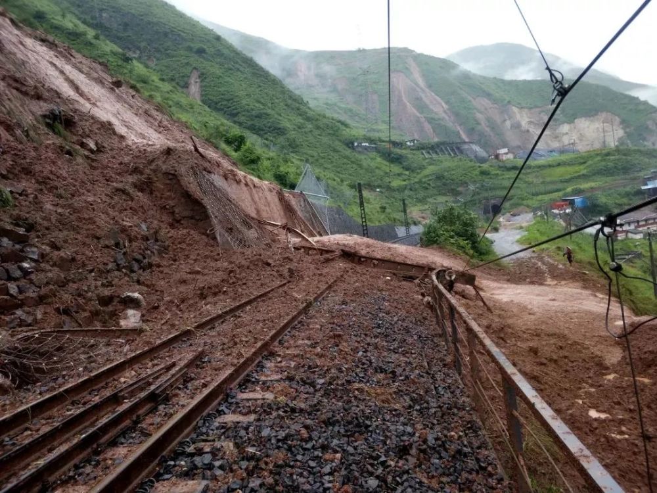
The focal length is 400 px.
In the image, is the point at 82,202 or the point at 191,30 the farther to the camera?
the point at 191,30

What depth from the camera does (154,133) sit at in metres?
18.1

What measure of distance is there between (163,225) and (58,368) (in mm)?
6339

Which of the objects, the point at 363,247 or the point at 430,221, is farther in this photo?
the point at 430,221

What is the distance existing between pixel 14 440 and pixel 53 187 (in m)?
6.77

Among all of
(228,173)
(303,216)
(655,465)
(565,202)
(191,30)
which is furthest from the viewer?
(191,30)

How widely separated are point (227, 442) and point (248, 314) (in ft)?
13.4

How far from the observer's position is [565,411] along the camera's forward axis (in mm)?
6238

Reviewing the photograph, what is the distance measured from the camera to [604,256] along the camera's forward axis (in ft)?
83.4

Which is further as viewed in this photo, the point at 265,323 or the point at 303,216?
the point at 303,216

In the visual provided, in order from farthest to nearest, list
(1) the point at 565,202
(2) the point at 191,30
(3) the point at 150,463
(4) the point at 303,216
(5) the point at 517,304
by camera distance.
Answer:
(2) the point at 191,30, (1) the point at 565,202, (4) the point at 303,216, (5) the point at 517,304, (3) the point at 150,463

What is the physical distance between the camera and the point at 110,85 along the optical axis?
65.9ft

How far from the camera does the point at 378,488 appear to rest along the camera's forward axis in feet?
9.90

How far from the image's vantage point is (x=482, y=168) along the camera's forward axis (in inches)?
2704

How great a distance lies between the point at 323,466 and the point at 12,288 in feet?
17.1

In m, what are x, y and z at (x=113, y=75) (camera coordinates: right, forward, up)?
(-12.49, 23.28, 9.94)

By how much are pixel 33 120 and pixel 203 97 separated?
48.8 metres

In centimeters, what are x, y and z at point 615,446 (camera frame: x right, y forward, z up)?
(392, 548, -273)

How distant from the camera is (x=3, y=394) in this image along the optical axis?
4.10 metres

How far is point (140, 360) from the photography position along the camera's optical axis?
512 centimetres

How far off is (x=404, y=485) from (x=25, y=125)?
1121 centimetres

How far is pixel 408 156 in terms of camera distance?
7550cm

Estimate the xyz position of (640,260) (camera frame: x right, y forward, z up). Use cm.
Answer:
(2334, 3003, -106)
